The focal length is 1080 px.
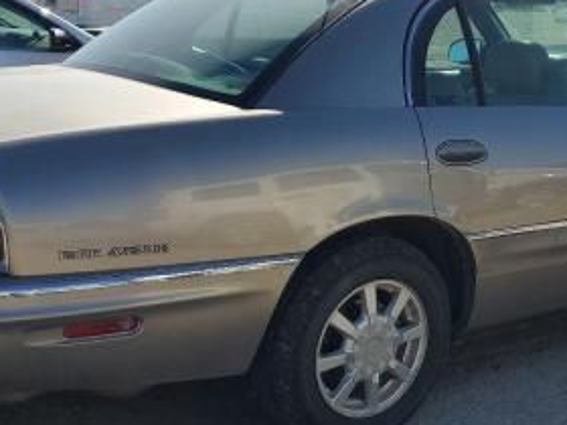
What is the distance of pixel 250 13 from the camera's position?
153 inches

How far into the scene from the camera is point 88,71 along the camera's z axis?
3977 millimetres

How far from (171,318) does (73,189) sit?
47cm

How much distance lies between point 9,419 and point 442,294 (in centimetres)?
157

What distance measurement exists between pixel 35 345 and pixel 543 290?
6.38ft

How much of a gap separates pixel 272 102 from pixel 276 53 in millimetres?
244

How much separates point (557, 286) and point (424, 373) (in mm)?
688

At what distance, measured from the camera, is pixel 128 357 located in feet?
10.2

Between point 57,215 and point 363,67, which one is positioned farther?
point 363,67

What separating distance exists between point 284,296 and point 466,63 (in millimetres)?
1076

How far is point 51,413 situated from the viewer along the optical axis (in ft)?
12.6

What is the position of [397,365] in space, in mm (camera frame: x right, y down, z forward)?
(390, 521, 3644)

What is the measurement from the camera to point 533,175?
12.4 feet

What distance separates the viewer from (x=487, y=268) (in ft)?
12.4

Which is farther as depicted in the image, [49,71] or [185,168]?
[49,71]

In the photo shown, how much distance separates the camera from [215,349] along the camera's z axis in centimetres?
327

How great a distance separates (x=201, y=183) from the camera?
3107 millimetres

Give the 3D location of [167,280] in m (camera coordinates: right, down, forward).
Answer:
(-0.33, 0.19, 3.08)

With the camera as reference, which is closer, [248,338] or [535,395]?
[248,338]

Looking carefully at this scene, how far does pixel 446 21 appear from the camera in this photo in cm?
374

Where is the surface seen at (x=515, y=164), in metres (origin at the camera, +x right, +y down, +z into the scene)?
(0.81, -0.17, 3.72)
